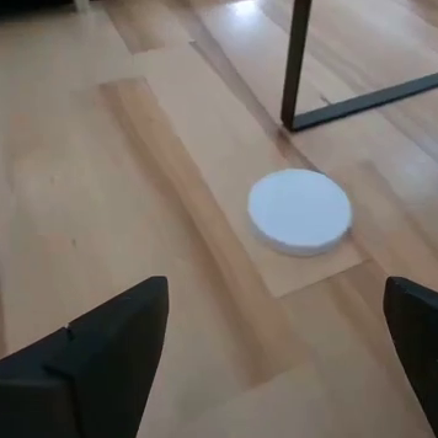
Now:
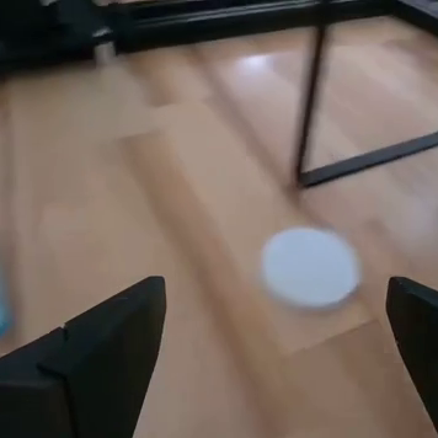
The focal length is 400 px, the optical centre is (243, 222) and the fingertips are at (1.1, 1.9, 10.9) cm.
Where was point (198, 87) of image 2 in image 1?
[184, 31]
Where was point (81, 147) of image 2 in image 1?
[58, 93]
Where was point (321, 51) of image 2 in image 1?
out of view
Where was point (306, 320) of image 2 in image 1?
[297, 262]
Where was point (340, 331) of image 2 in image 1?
[332, 272]
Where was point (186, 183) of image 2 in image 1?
[170, 129]
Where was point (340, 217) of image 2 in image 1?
[332, 159]
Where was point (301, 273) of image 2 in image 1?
[291, 215]
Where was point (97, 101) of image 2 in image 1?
[75, 47]
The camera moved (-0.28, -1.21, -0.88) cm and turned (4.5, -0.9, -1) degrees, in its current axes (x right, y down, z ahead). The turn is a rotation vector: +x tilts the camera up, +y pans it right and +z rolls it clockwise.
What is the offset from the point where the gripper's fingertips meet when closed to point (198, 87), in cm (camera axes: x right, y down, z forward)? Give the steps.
In image 1: (184, 31)
Lens distortion: small, but the point shifts too little to triangulate reliably
Depth by eye: about 31.0 cm
Right of the camera = (x - centre x) * depth / focal length = (198 - 243) * 31.0 / 400 = -3.5 cm
Down from the camera = (y - centre y) * depth / focal length = (87 - 222) * 31.0 / 400 = -10.5 cm
Offset = (right, down, depth) - fingertips = (-3.5, -10.5, 31.0) - (1.1, 1.9, 10.9) = (-4.6, -12.4, 20.1) cm
If I closed now, would that point be between the fingertips? no
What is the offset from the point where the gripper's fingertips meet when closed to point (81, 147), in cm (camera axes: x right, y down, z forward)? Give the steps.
In image 1: (58, 93)
Lens distortion: small
Without the rotation = (58, 93) rotated by (-4.5, 0.9, 1) degrees = (71, 125)
Shift in y = 125 - 147 = -22 px
Pixels from centre = 125 - 222 = -97 px
Depth = (focal length * move down - pixels from centre * move ahead) / shift = (400 * (-1.21) - (-97) * (-0.88)) / (-22) = (-484 - 85.36) / (-22) = -569.36 / (-22) = 25.9 cm
Right of the camera = (x - centre x) * depth / focal length = (81 - 243) * 25.9 / 400 = -10.5 cm
Down from the camera = (y - centre y) * depth / focal length = (147 - 222) * 25.9 / 400 = -4.9 cm
Offset = (right, down, depth) - fingertips = (-10.5, -4.9, 25.9) - (1.1, 1.9, 10.9) = (-11.6, -6.8, 15.0) cm
If I closed now, would that point be between the fingertips? no
